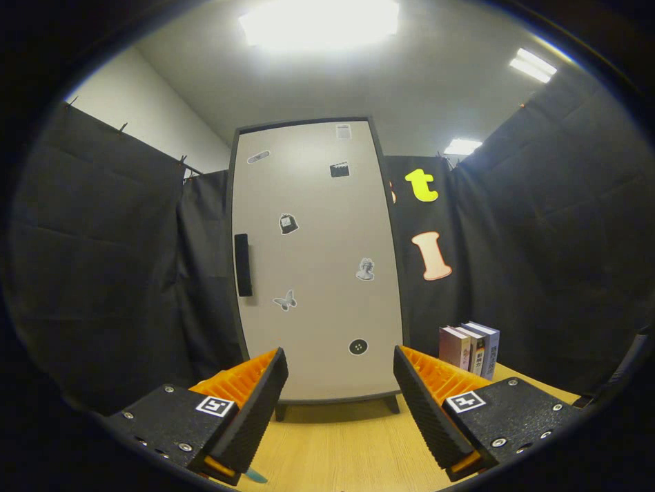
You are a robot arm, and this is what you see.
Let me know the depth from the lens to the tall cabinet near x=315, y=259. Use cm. 43.4cm
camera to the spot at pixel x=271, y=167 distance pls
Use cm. 46.8cm
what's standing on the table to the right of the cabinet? A few books
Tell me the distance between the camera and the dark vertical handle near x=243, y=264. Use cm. 42.5cm
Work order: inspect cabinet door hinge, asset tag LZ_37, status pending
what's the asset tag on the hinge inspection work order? The asset tag is LZ_37.
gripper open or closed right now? Open
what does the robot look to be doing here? Approaching the cabinet, maybe to open it
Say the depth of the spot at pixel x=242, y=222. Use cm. 44.8cm
